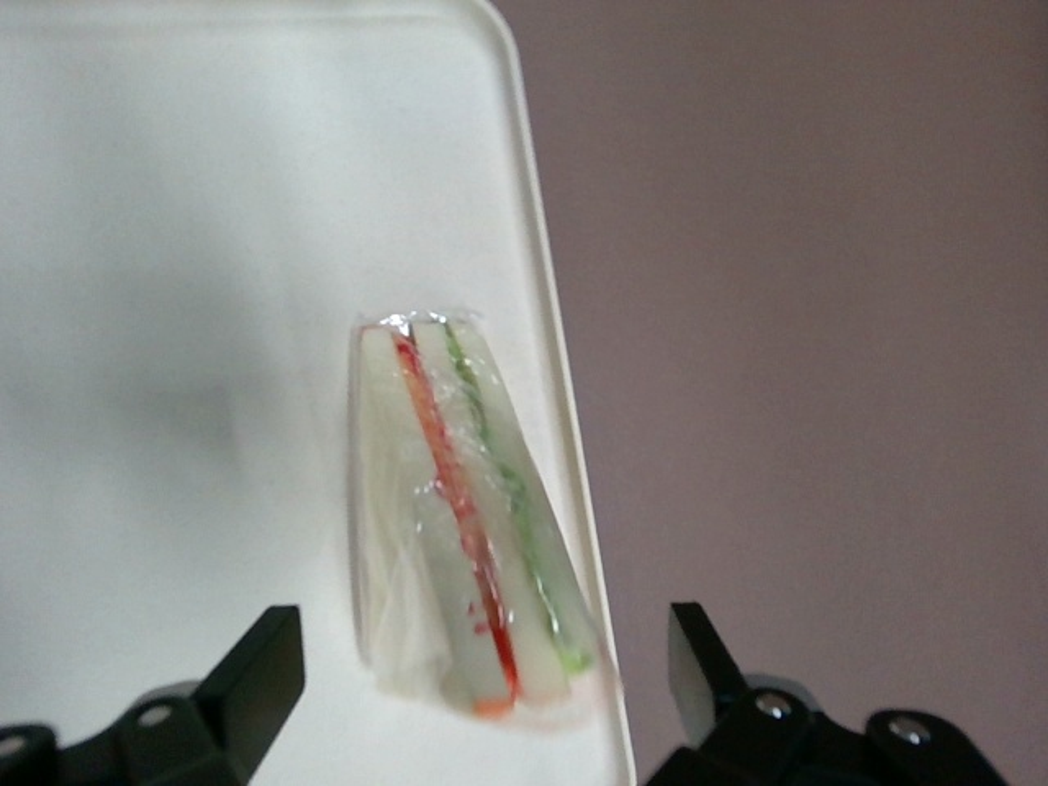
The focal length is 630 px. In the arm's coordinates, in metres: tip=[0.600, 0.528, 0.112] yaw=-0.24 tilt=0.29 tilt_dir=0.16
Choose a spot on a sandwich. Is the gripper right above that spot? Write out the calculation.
Sandwich: pixel (467, 523)
Where the gripper would land: (453, 543)
Error right in the image ≈ 0.005 m
Error up in the image ≈ 0.006 m
Image right, in the arm's axes = (cos(yaw), sin(yaw)) = (cos(-0.24), sin(-0.24)) = (0.971, -0.238)
Image up, in the arm's axes = (-sin(yaw), cos(yaw)) = (0.238, 0.971)
Move = error right × image right + error up × image up = 0.005 × (0.971, -0.238) + 0.006 × (0.238, 0.971) = (0.006, 0.005) m
Target = tip + move = (0.600, 0.528) + (0.006, 0.005) = (0.606, 0.533) m
Length of the move = √(0.006² + 0.005²) = 0.008 m
Lined up (within 0.02 m)? 0.008 < 0.02, so yes
